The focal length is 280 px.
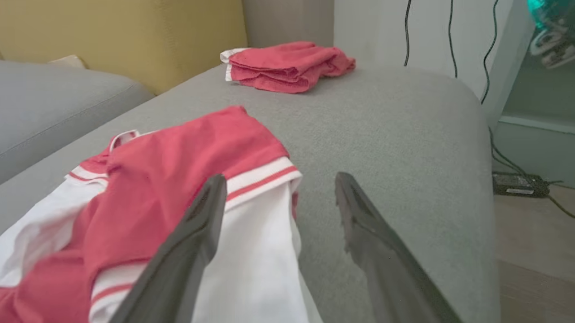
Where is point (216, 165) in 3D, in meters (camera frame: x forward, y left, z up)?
(0.150, 0.039, -0.002)

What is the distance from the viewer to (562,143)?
2.124 ft

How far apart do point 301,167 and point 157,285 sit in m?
0.21

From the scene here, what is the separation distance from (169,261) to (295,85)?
0.36 m

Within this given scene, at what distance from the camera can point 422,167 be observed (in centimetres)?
27.3

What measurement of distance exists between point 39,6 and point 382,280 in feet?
3.76

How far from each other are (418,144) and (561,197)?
646 mm

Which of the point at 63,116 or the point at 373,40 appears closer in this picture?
the point at 63,116

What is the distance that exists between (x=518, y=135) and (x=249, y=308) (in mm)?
823

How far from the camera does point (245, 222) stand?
0.14m

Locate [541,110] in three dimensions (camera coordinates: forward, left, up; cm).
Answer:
(67.4, -62.8, 12.7)

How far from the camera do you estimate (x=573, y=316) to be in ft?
1.44

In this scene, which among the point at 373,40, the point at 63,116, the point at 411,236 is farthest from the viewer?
the point at 373,40

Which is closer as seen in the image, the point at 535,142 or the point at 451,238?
the point at 451,238

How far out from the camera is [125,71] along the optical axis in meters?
0.72

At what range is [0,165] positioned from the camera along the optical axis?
0.42 m

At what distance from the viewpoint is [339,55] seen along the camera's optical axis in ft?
1.39

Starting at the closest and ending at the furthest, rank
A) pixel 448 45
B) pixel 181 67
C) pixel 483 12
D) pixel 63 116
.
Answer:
pixel 63 116 → pixel 181 67 → pixel 483 12 → pixel 448 45

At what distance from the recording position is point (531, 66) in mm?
623

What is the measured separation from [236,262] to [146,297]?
78 millimetres

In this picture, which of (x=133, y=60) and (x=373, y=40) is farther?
(x=373, y=40)

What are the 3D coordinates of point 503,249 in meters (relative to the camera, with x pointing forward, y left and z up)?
(0.560, -0.439, -0.179)

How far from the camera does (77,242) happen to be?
0.16m
